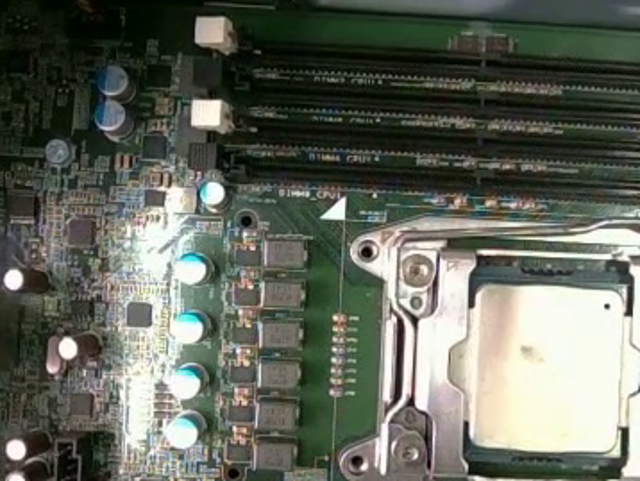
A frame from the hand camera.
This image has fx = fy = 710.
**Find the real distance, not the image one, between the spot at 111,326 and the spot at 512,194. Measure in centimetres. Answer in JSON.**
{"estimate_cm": 11.1}

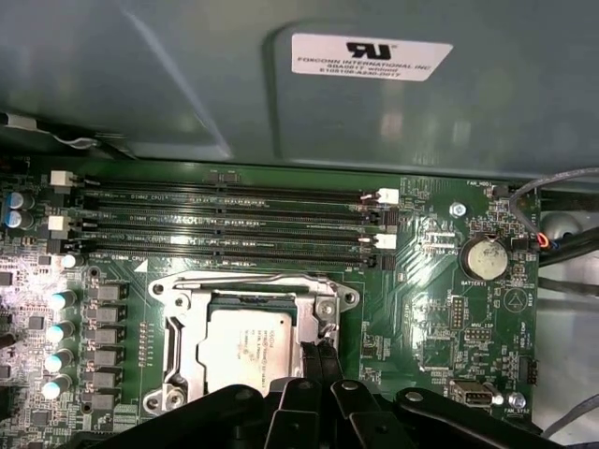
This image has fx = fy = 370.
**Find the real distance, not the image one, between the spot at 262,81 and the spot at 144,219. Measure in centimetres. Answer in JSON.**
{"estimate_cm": 11.8}

